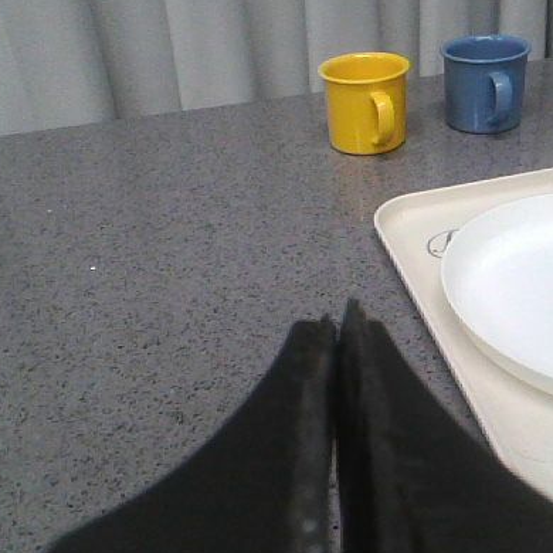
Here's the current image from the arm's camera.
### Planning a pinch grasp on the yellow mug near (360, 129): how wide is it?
6.6 centimeters.

